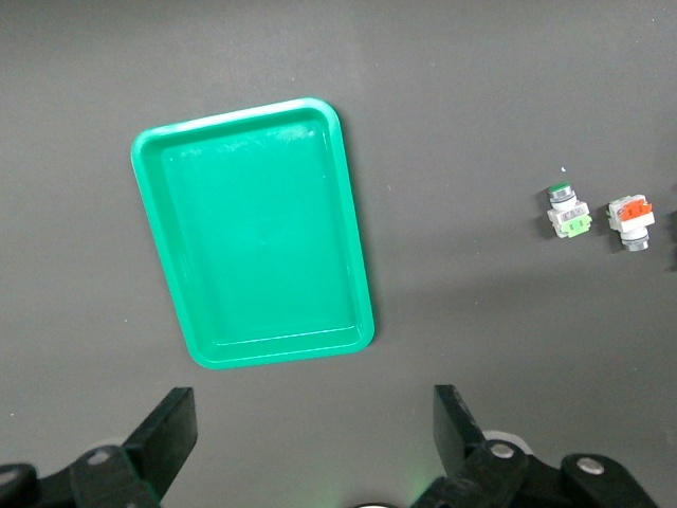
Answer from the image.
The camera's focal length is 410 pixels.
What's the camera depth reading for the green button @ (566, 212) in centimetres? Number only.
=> 49
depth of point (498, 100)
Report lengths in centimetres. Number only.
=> 49
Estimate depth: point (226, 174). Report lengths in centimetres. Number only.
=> 53
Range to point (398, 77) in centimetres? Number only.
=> 49
